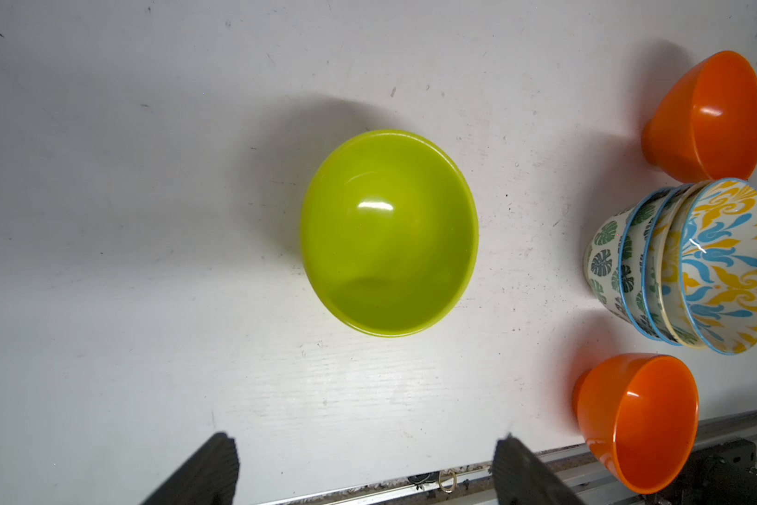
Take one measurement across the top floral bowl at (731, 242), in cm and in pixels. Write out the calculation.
True size ≈ 12.3 cm
Opposite edges: (728, 354), (732, 179)
Size in the image = sqrt((732 - 728)^2 + (354 - 179)^2) = 175 px
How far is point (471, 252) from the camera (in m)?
0.196
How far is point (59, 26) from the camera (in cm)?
17.4
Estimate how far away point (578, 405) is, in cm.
29.5
